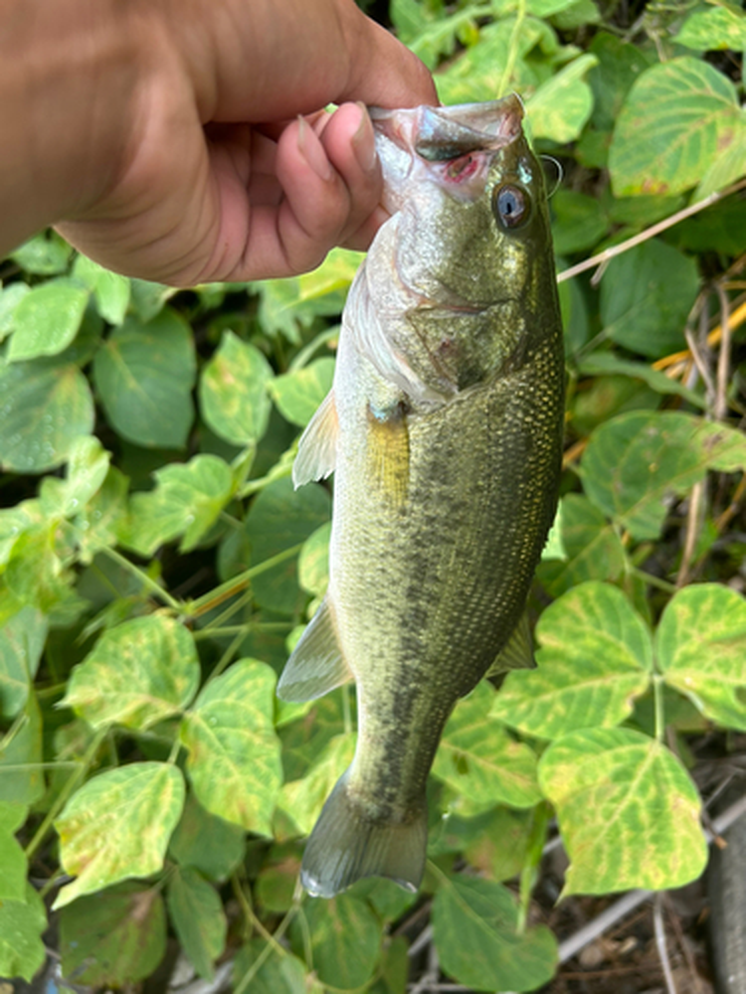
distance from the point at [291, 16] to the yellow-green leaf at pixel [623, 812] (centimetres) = 30
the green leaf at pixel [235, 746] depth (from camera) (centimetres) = 37
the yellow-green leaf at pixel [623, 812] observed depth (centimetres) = 34
